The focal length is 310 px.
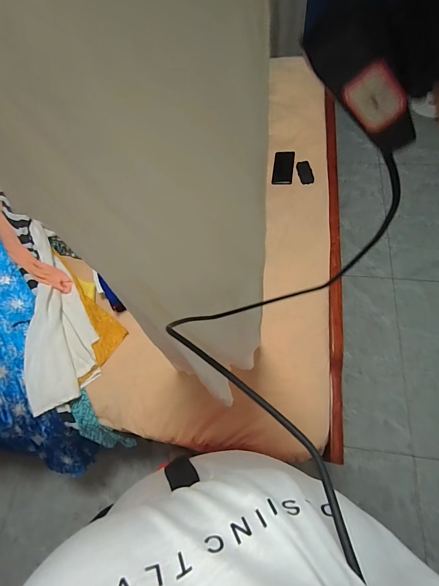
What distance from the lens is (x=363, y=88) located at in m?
0.14

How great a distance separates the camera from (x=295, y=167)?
1.24 metres

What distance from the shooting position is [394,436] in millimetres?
1233

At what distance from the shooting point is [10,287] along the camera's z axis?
1036 millimetres

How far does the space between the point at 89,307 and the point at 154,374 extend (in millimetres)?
325

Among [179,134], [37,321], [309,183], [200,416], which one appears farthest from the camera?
[309,183]

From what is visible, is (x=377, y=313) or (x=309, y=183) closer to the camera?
(x=309, y=183)

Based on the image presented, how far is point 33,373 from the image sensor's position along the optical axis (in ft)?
2.97

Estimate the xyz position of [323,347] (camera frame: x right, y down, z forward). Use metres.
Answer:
(0.310, 0.163, 0.920)

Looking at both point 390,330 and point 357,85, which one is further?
point 390,330

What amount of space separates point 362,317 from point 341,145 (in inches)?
45.02

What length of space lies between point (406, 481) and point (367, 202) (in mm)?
1414

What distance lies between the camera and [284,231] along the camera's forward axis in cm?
107.9

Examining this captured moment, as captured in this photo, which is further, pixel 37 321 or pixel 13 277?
pixel 13 277

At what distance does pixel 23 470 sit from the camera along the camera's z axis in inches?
52.48

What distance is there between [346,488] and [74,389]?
1.03 metres

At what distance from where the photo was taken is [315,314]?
37.16 inches

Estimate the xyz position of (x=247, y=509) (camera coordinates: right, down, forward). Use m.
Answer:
(0.018, 0.139, 0.198)

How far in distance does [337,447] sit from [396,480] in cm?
58.3

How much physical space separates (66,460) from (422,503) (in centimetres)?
125.2

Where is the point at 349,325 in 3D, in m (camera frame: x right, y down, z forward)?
(0.625, 0.156, 1.484)

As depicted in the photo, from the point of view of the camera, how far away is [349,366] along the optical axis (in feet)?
4.47

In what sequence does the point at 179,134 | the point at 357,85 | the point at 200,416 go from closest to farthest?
the point at 357,85 → the point at 179,134 → the point at 200,416
